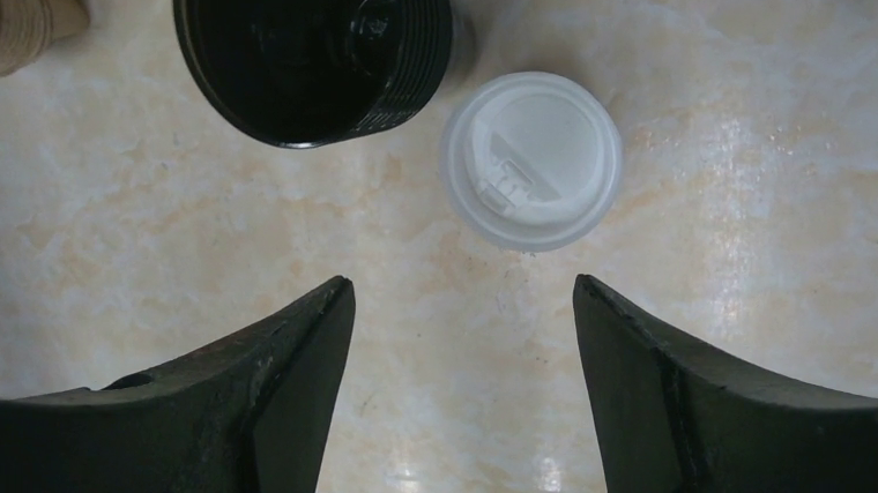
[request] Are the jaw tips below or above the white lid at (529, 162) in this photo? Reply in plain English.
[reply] In the photo, the jaw tips are below the white lid at (529, 162).
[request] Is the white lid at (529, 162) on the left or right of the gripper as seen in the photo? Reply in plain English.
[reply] From the hand's current position, the white lid at (529, 162) is to the right.
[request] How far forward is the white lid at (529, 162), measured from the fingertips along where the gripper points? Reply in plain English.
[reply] The remaining forward travel before the fingers are even with the white lid at (529, 162) is 11.3 centimeters.
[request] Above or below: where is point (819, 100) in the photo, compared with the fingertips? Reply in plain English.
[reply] Point (819, 100) appears above the fingertips in the photo.
